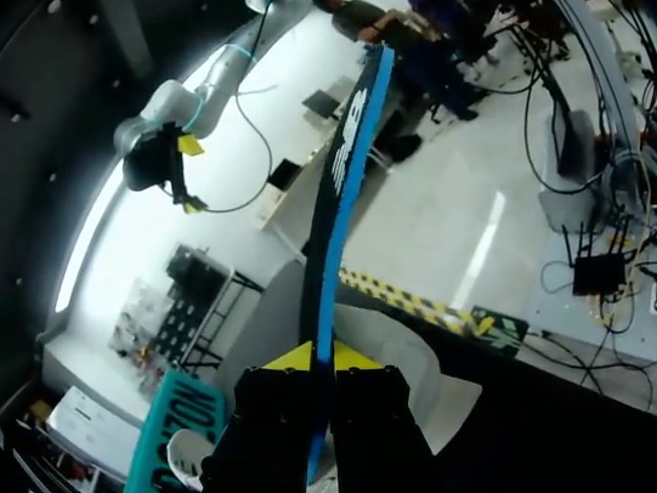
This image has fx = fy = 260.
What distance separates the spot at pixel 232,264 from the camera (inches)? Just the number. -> 111.3
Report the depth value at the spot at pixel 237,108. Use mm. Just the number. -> 2695
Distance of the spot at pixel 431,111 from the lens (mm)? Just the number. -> 2430
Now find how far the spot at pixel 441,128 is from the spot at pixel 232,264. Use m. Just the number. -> 2.705
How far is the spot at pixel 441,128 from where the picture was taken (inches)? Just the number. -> 85.9
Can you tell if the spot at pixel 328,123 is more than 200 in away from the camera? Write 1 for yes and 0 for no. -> 0
